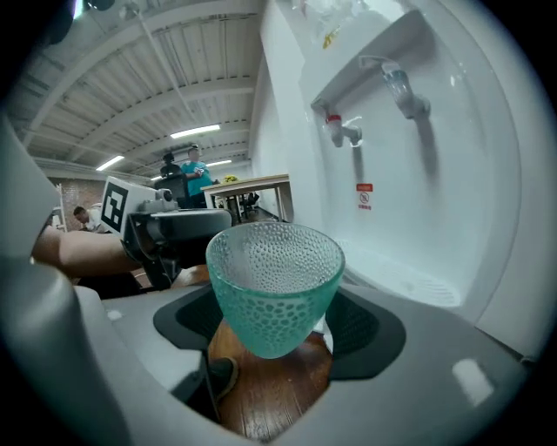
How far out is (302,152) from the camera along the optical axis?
67.0cm

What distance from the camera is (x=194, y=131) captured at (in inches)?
99.05

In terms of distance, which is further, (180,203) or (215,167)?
(215,167)

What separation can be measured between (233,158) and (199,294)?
526.8 centimetres

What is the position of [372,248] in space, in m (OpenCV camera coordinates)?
(0.165, 0.049, 0.200)

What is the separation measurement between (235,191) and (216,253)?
142.5cm

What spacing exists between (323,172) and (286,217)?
1826 mm

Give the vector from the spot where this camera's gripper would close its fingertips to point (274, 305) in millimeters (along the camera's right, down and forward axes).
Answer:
(6, -21, -62)

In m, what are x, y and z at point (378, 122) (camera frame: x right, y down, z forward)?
(0.142, -0.140, 0.133)

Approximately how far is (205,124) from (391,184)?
437.4 cm

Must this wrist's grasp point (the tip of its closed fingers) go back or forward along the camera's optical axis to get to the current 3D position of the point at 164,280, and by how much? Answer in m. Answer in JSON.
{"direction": "forward", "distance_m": 0.025}

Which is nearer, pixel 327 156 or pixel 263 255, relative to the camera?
pixel 263 255

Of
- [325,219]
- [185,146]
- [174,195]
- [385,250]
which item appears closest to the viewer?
[385,250]

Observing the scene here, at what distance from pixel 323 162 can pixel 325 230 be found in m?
0.15

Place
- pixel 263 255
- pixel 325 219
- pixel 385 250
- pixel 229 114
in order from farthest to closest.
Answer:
1. pixel 229 114
2. pixel 325 219
3. pixel 385 250
4. pixel 263 255

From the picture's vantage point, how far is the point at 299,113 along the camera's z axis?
57.8 cm

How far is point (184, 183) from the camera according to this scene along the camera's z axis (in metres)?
1.31

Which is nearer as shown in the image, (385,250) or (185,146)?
(385,250)

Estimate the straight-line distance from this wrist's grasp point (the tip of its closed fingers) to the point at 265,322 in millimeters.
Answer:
58

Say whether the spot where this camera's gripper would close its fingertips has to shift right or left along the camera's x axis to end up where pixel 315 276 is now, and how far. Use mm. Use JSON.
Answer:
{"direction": "right", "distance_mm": 33}

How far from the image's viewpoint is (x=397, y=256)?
0.15 m

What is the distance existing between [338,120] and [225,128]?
4.30 metres

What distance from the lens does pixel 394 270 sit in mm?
140

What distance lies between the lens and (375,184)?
0.568 ft

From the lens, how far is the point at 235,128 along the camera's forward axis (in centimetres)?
329.4

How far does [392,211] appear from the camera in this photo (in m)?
0.15

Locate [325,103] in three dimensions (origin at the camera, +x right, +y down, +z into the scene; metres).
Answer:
(0.071, -0.179, 0.154)
